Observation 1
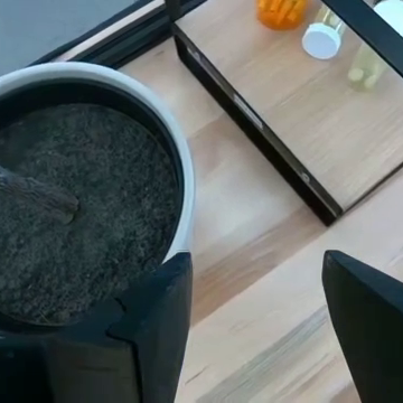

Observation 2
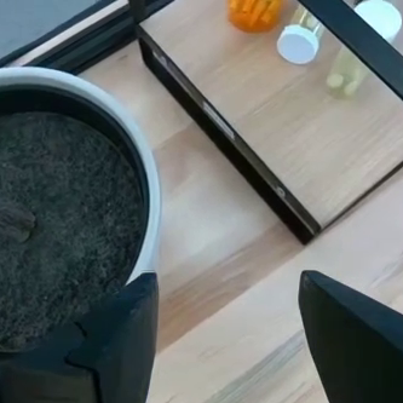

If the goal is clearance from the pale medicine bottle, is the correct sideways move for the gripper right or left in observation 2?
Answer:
Left.
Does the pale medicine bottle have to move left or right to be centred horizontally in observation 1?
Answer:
Left.
